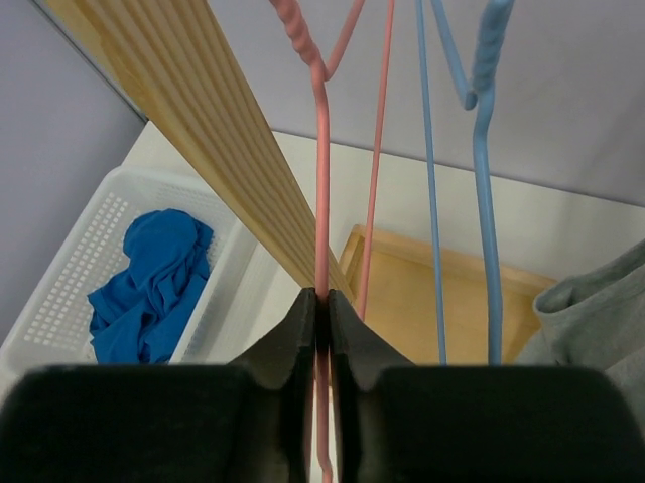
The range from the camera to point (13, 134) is 62.2 cm.
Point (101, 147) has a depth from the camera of 77.4 cm.
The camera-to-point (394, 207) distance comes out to 62.7 cm.
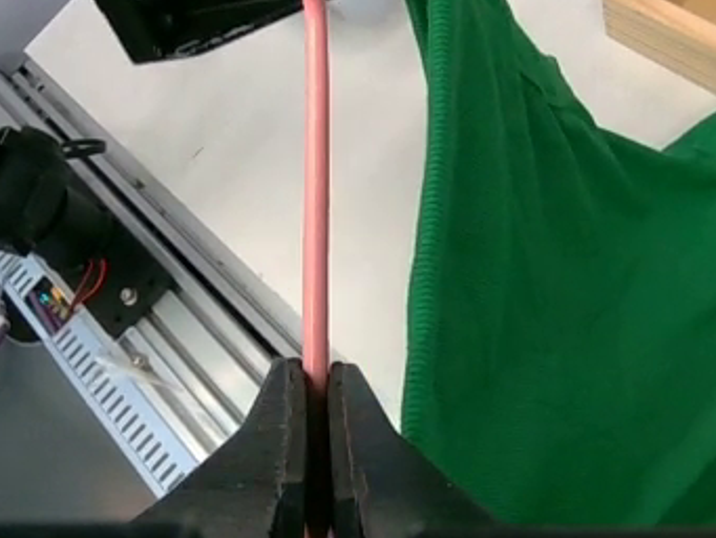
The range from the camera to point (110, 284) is 67.7 cm.
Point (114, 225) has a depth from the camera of 69.4 cm.
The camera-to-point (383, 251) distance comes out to 60.9 cm.
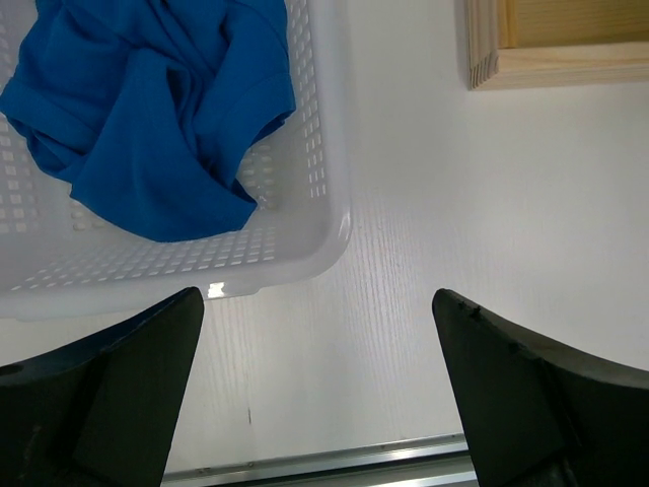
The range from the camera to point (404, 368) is 35.4 cm.
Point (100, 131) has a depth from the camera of 28.7 cm.
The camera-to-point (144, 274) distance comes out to 24.2 cm.
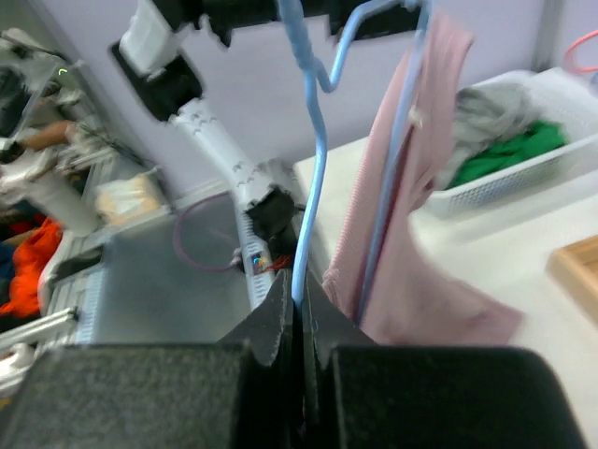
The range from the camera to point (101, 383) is 3.2 cm.
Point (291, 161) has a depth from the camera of 97.4 cm.
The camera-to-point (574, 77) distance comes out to 86.3 cm.
